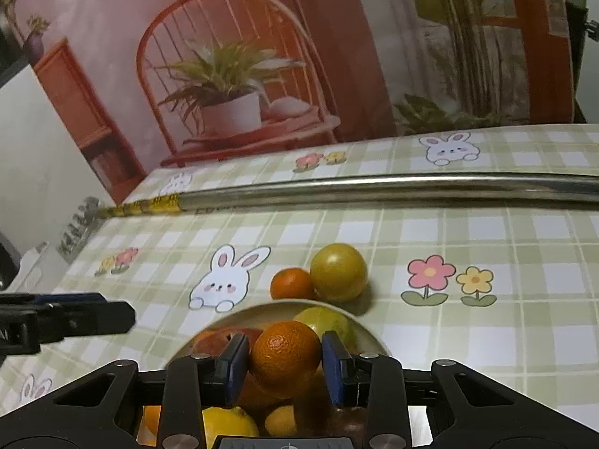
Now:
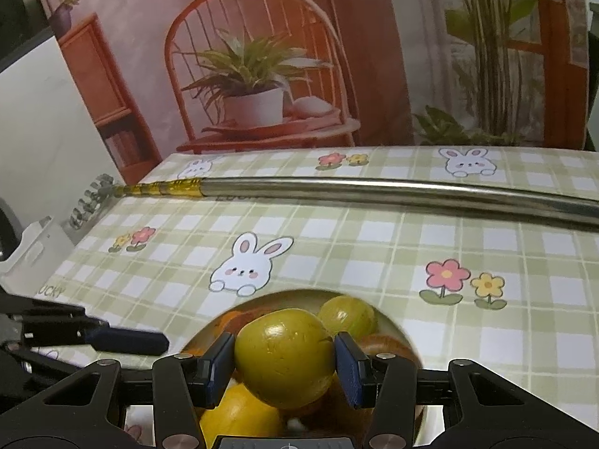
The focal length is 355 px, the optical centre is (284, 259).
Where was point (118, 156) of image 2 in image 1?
[105, 176]
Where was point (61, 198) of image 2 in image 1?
[54, 223]
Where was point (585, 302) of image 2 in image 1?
[583, 289]
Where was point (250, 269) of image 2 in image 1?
[228, 284]
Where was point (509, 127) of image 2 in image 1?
[493, 107]
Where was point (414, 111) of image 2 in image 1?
[394, 101]
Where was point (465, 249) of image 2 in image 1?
[449, 243]
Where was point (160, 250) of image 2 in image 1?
[142, 270]
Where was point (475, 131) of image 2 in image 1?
[458, 114]
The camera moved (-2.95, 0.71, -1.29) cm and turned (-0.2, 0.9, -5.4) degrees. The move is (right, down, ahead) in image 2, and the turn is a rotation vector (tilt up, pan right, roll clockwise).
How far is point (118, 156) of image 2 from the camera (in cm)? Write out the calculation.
Same point in image 1: (105, 176)
Lens distortion: too large to triangulate
Estimated depth ~ 93.9 cm
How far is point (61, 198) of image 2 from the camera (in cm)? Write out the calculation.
Same point in image 1: (54, 223)
Lens distortion: too large to triangulate
Estimated depth ~ 133.5 cm
